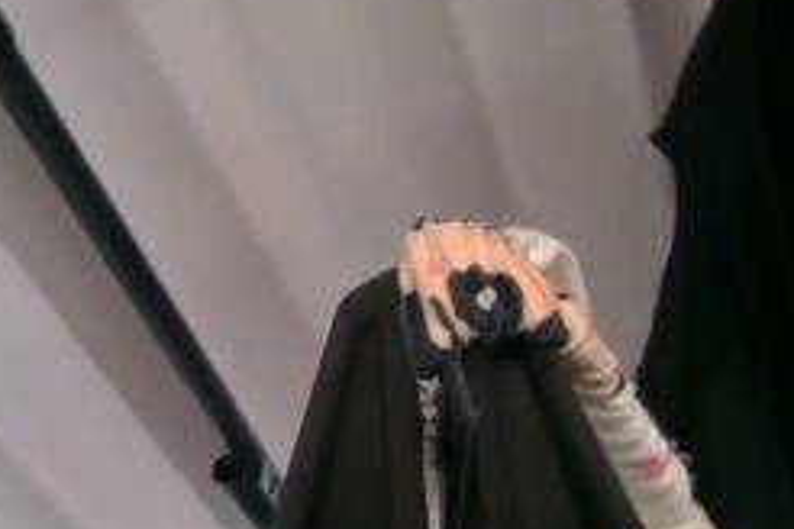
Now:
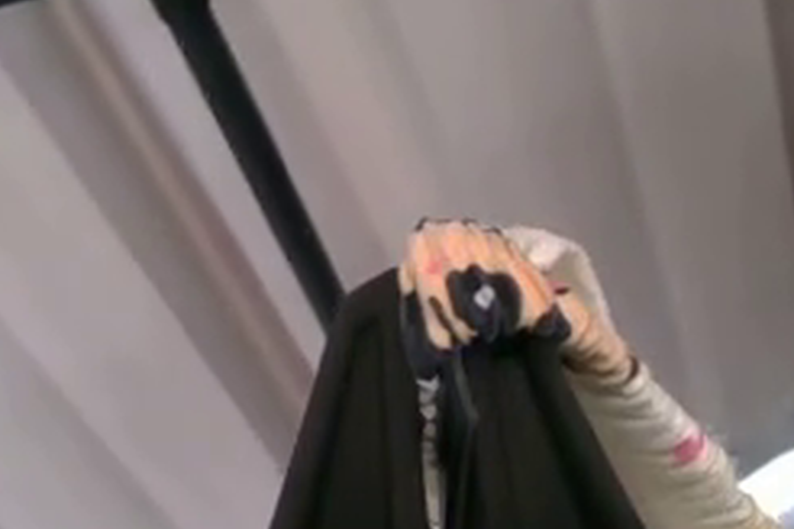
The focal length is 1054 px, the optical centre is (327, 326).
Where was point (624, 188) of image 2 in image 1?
[502, 202]
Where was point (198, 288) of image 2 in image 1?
[93, 298]
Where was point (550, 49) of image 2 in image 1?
[421, 70]
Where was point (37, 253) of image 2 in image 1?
out of view
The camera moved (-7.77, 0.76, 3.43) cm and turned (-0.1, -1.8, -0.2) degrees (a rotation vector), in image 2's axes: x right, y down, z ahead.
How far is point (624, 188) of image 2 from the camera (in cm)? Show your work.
In image 1: (502, 202)
Lens distortion: small
With the camera's turn undone = (502, 202) rotated by (0.1, 1.8, 0.2) degrees = (537, 200)
Parallax in x = 537 - 624 = -87 px
Pixels from centre = 537 - 327 = 210 px
Depth = (focal length · move right - pixels from centre · move ahead) / parallax = (1054 · (-7.77) - 210 · 3.43) / (-87) = (-8189.58 - 720.3) / (-87) = -8909.88 / (-87) = 102.4 cm
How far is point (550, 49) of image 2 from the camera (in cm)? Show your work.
In image 1: (421, 70)
Lens distortion: small
With the camera's turn undone = (421, 70) rotated by (0.1, 1.8, 0.2) degrees = (455, 68)
Parallax in x = 455 - 550 = -95 px
Pixels from centre = 455 - 327 = 128 px
Depth = (focal length · move right - pixels from centre · move ahead) / parallax = (1054 · (-7.77) - 128 · 3.43) / (-95) = (-8189.58 - 439.04) / (-95) = -8628.62 / (-95) = 90.8 cm
